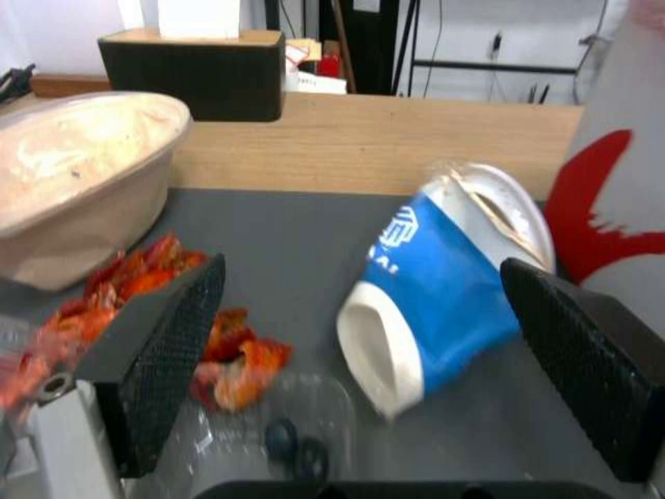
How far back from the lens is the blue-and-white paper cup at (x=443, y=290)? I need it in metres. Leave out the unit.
0.200
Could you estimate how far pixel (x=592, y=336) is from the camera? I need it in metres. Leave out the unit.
0.082
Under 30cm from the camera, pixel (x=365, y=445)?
Yes
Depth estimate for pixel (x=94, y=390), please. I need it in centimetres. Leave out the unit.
6.5
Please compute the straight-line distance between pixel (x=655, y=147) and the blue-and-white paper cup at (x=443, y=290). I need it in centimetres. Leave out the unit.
14.6
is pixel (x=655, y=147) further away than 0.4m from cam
No
